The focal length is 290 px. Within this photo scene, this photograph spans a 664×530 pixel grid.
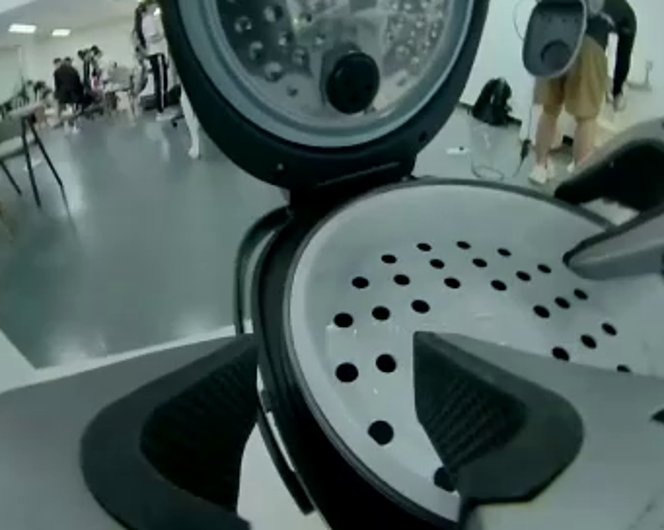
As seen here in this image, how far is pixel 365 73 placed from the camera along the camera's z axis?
18.1cm

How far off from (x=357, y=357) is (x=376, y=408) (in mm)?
24

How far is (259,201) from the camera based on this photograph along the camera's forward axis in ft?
5.589

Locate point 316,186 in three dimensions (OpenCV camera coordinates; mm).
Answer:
(-12, -59, 214)

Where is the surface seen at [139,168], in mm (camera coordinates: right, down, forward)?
(-1618, -735, 2091)

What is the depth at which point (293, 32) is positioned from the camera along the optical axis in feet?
0.460

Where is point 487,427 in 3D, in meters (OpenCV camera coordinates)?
(0.036, 0.040, 0.064)

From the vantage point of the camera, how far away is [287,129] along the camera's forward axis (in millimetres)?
177

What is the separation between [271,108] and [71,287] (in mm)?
1660

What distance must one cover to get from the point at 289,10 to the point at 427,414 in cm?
20.7

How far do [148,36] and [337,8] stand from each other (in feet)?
13.768

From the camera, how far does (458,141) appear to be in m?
2.279

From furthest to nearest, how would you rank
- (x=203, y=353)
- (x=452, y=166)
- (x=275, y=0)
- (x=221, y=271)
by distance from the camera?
(x=452, y=166) → (x=221, y=271) → (x=275, y=0) → (x=203, y=353)

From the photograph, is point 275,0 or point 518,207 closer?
point 275,0

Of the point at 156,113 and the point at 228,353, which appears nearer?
the point at 228,353

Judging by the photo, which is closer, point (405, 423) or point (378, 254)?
point (405, 423)

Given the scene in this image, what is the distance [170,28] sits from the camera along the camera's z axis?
0.333ft

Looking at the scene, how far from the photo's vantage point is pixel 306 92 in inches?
6.81

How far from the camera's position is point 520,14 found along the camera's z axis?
1.925 meters

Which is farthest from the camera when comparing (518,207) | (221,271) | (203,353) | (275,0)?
(221,271)

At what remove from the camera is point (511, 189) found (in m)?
0.187

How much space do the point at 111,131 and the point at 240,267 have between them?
13.453 ft

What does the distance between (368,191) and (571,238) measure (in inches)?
5.94
